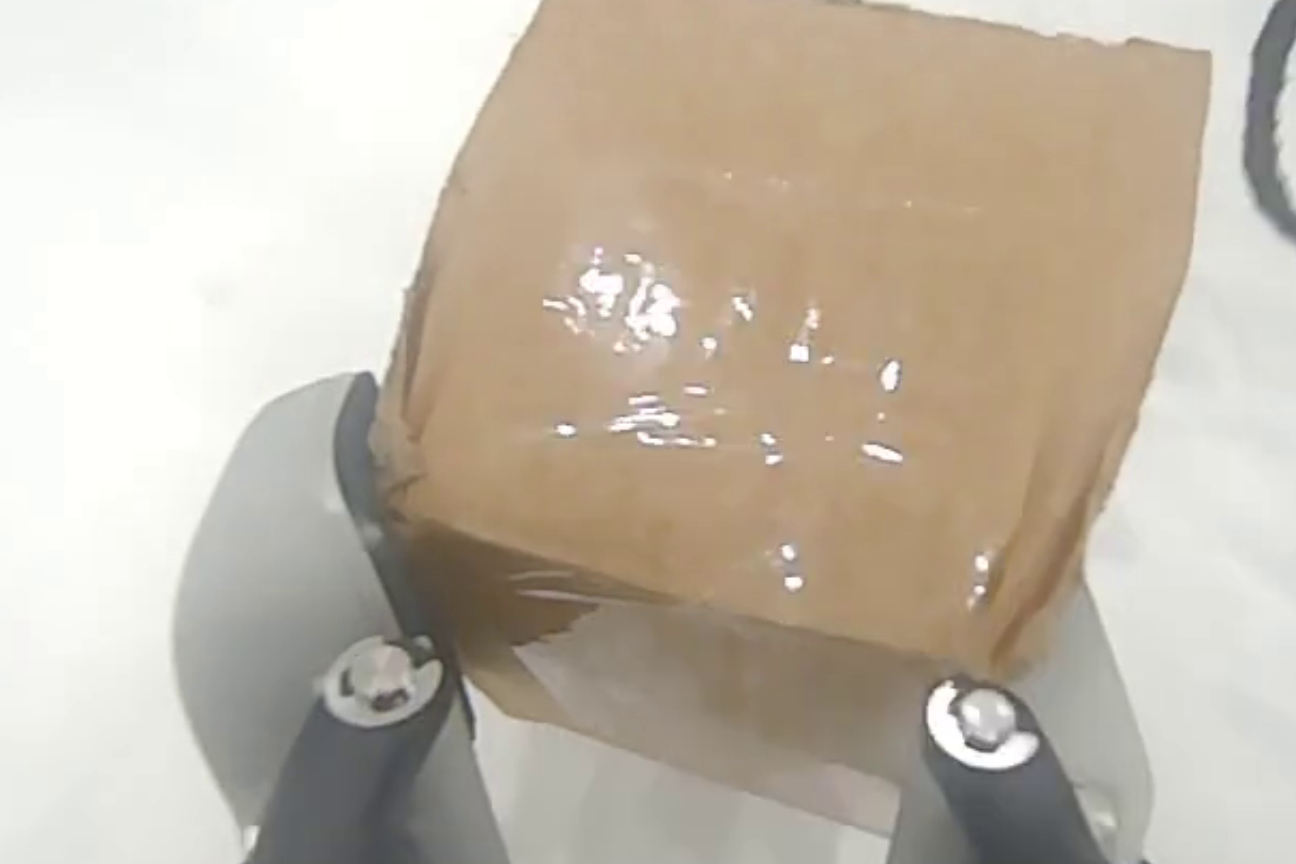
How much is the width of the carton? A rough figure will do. Roughly 8 centimetres
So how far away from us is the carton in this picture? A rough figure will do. Roughly 11 centimetres
